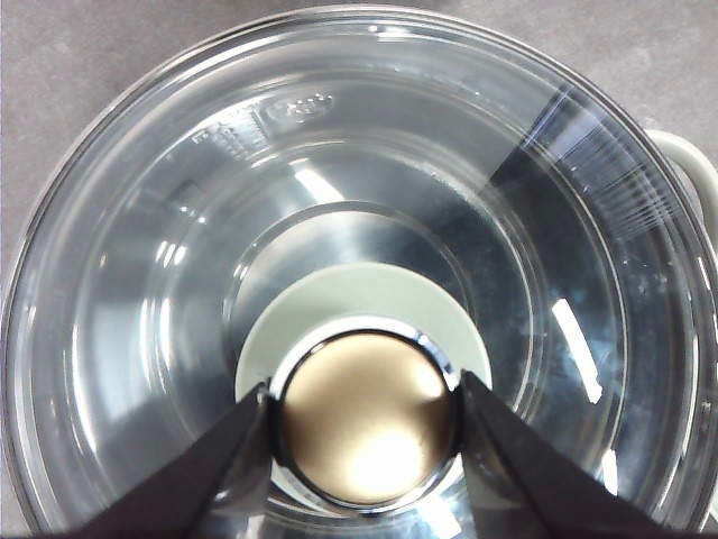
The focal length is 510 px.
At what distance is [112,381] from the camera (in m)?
0.204

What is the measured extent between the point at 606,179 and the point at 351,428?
144mm

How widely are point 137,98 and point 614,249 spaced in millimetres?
180

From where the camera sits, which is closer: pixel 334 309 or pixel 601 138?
pixel 334 309

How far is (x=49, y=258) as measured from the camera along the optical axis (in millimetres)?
174

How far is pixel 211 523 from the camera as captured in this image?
68 mm

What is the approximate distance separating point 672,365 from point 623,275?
1.44 inches

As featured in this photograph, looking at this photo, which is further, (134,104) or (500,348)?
(500,348)

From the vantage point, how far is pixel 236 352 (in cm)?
26.3

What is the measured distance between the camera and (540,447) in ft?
0.264

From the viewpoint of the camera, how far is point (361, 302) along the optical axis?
11.8 cm

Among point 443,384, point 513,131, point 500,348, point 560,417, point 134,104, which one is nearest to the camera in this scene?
point 443,384

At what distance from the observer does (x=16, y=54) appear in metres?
0.309

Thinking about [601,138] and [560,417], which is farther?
[560,417]

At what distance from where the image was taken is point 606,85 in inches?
12.53

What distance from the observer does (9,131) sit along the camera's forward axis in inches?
12.16

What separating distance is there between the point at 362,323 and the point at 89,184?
128 mm

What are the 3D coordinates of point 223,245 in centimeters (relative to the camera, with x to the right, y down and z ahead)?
(-7.3, -1.1, 24.9)

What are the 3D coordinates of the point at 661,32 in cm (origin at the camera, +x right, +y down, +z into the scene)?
(18.0, -14.8, 32.0)

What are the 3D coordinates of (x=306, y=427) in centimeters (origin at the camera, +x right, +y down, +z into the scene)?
(-1.3, 3.0, 9.6)

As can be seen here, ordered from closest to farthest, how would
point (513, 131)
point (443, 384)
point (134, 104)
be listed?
point (443, 384), point (134, 104), point (513, 131)

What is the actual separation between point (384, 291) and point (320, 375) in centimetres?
3.0

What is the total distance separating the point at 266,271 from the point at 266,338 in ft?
0.501
